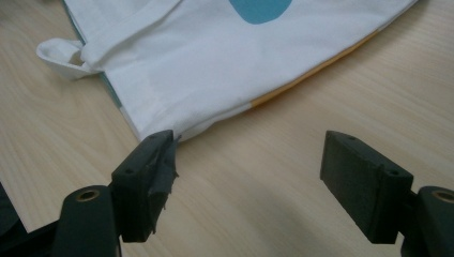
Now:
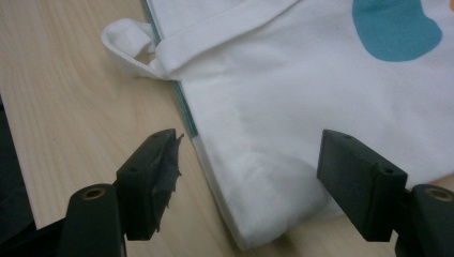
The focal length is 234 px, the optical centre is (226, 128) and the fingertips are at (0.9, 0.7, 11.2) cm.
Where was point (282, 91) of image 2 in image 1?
[182, 61]
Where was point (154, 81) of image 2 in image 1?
[89, 79]
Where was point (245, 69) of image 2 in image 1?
[153, 52]
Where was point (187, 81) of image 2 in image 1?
[109, 70]
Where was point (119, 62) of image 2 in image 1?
[56, 69]
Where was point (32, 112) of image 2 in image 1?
out of view
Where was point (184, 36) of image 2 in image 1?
[101, 38]
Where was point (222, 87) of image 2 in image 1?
[136, 68]
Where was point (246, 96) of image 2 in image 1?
[156, 70]
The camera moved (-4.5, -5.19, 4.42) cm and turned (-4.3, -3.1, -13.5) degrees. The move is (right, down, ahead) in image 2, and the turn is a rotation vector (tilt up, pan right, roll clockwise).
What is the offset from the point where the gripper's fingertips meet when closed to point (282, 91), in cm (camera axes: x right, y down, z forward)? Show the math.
Same point in image 1: (182, 61)
Lens distortion: small
Corrected for the turn = (182, 61) rotated by (4.3, 3.1, 13.5) degrees = (213, 35)
Shift in x = 213 - 282 = -69 px
Pixels from centre = 213 - 226 = -13 px
Depth = (focal length · move right - pixels from centre · move ahead) / shift = (234 · (-4.5) - (-13) · 4.42) / (-69) = (-1053 - (-57.46)) / (-69) = -995.54 / (-69) = 14.4 cm
Right of the camera = (x - centre x) · depth / focal length = (282 - 226) · 14.4 / 234 = 3.4 cm
Down from the camera = (y - centre y) · depth / focal length = (91 - 128) · 14.4 / 234 = -2.3 cm
Offset = (right, down, depth) - fingertips = (3.4, -2.3, 14.4) - (0.9, 0.7, 11.2) = (2.5, -3.0, 3.2) cm
Would closing now pinch that exact spot? no
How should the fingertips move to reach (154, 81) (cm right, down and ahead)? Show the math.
Same point in image 1: (89, 79)
Lens distortion: small
Corrected for the turn = (89, 79) rotated by (4.3, 3.1, 13.5) degrees = (119, 33)
Shift in y = 33 - 81 = -48 px
Pixels from centre = 33 - 128 = -95 px
Depth = (focal length · move down - pixels from centre · move ahead) / shift = (234 · (-5.19) - (-95) · 4.42) / (-48) = (-1214.46 - (-419.9)) / (-48) = -794.56 / (-48) = 16.6 cm
Right of the camera = (x - centre x) · depth / focal length = (154 - 226) · 16.6 / 234 = -5.1 cm
Down from the camera = (y - centre y) · depth / focal length = (81 - 128) · 16.6 / 234 = -3.3 cm
Offset = (right, down, depth) - fingertips = (-5.1, -3.3, 16.6) - (0.9, 0.7, 11.2) = (-6.0, -4.0, 5.4) cm
Would closing now pinch that exact spot? no
